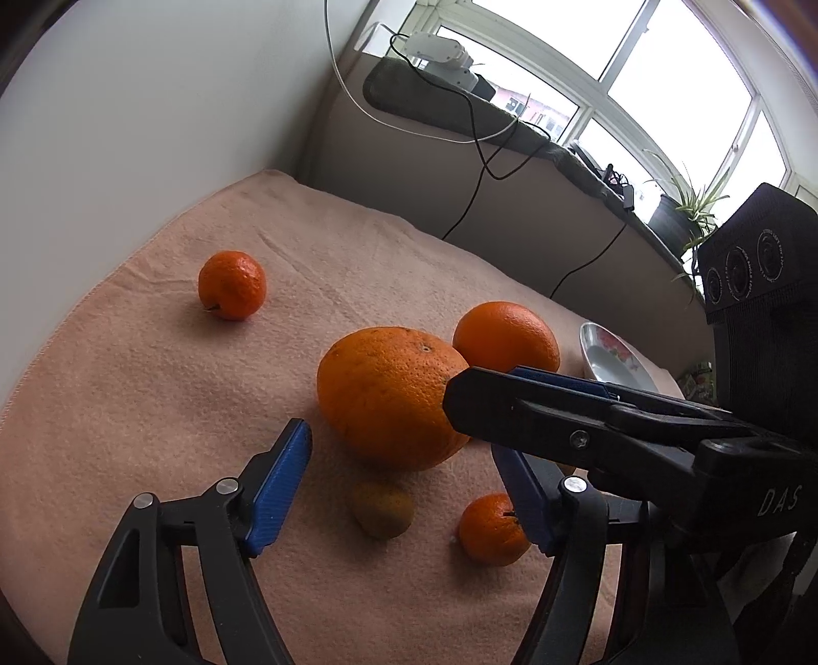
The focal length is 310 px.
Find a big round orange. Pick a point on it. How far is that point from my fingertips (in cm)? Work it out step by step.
Where the fingertips would meet: pixel (402, 422), depth ≈ 13.1 cm
Big round orange: pixel (382, 382), depth ≈ 11.5 cm
Ahead = object depth - fingertip depth = 11.5 - 13.1 = -1.6 cm
Right of the fingertips ≈ -0.7 cm
Down from the fingertips ≈ -1.9 cm
Total distance = sqrt(ahead^2 + right^2 + down^2) = sqrt((-1.6)^2 + (-0.7)^2 + (-1.9)^2) = 2.6 cm
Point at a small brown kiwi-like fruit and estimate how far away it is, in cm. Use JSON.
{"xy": [382, 506], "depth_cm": 10.8}
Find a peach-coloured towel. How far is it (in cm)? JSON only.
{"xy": [146, 393], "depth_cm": 10.7}
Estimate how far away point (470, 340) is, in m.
0.20
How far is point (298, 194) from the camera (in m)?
0.29
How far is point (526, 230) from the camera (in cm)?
47.1
